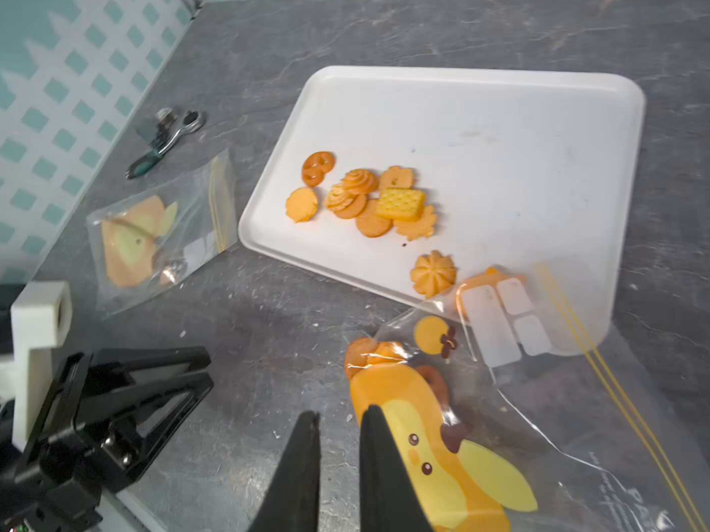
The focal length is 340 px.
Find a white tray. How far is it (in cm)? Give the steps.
Location: (519, 145)
Opposite edges: (270, 158), (628, 204)
Span in the image = √((628 - 270)² + (204 - 158)²) = 361 px
Actual span ≈ 38.8 cm
Distance from the camera = focal length × actual span / span in the image = 340 × 38.8 / 361 = 36.5 cm
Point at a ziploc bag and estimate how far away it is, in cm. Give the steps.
Location: (168, 228)
Opposite edges: (95, 267), (233, 202)
Span in the image = √((233 - 95)² + (267 - 202)²) = 153 px
Actual span ≈ 22.5 cm
Distance from the camera = focal length × actual span / span in the image = 340 × 22.5 / 153 = 50.0 cm
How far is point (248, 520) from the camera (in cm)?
30.6
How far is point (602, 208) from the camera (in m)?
0.305
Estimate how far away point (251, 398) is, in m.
0.349
